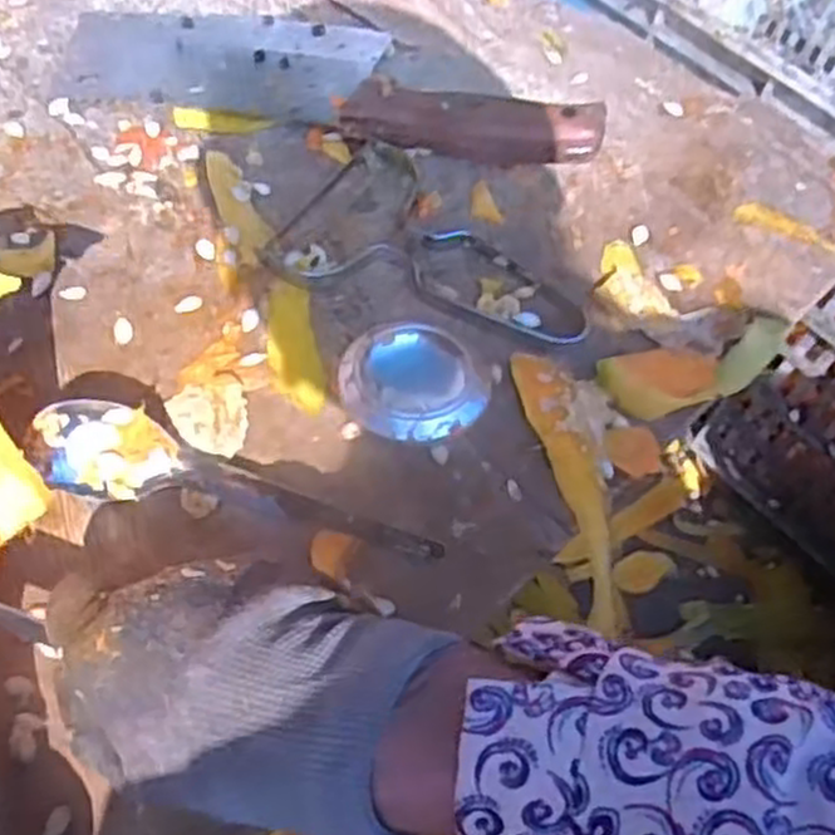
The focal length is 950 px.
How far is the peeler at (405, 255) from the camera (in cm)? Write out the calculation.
Opposite edges: (266, 242), (588, 322)
Actual span across the view ≈ 15.6 cm
Span in pixels = √((588 − 266)² + (322 − 242)²) = 332 px
Distance from the camera = focal length × actual span / span in pixels = 950 × 15.6 / 332 = 44.6 cm
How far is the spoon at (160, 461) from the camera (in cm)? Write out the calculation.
Opposite edges: (40, 468), (440, 544)
Actual span across the view ≈ 15.8 cm
Span in pixels = √((440 − 40)² + (544 − 468)²) = 407 px
Distance from the camera = focal length × actual span / span in pixels = 950 × 15.8 / 407 = 36.9 cm
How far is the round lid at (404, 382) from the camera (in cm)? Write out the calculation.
Opposite edges: (337, 382), (489, 382)
Actual span across the view ≈ 6.4 cm
Span in pixels = 489 − 337 = 152 px
Distance from the camera = focal length × actual span / span in pixels = 950 × 6.4 / 152 = 40.0 cm
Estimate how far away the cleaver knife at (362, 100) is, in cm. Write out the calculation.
Opposite edges: (69, 41), (606, 125)
Actual span across the view ≈ 28.2 cm
Span in pixels = √((606 − 69)² + (125 − 41)²) = 544 px
Distance from the camera = focal length × actual span / span in pixels = 950 × 28.2 / 544 = 49.2 cm
